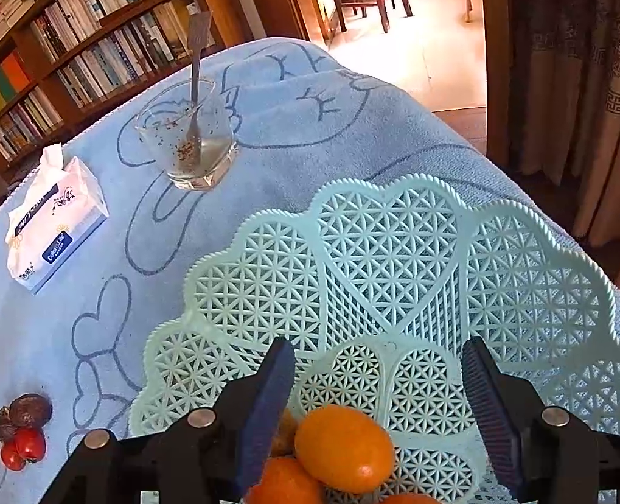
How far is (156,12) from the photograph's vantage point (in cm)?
96.2

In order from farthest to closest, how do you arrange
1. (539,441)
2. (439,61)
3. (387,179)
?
(439,61) → (387,179) → (539,441)

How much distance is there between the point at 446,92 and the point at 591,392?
1.77 metres

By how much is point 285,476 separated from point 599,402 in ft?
0.41

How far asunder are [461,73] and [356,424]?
6.373 ft

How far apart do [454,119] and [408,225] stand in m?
1.49

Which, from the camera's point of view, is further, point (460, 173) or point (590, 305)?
point (460, 173)

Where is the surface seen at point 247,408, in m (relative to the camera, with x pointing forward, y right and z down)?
(0.085, -0.016, 0.037)

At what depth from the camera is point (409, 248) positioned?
0.17 m

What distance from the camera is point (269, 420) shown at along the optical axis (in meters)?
0.09

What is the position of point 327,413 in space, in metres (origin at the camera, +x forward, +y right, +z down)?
(0.146, 0.006, 0.067)

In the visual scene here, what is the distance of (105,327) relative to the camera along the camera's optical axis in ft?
0.84

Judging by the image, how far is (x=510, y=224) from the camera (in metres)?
0.13

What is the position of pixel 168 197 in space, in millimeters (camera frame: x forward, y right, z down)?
(316, -128, -47)

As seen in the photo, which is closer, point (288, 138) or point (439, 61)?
point (288, 138)

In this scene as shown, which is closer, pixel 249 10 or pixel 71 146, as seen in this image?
pixel 71 146

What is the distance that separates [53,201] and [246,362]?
273 millimetres

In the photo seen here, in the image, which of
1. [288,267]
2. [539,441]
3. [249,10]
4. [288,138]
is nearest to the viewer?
[539,441]

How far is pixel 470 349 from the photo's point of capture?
0.10 m

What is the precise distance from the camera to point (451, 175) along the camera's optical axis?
20.4 cm

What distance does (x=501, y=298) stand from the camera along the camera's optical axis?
14.4cm

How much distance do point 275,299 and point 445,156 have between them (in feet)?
0.43

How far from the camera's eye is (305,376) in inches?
7.40
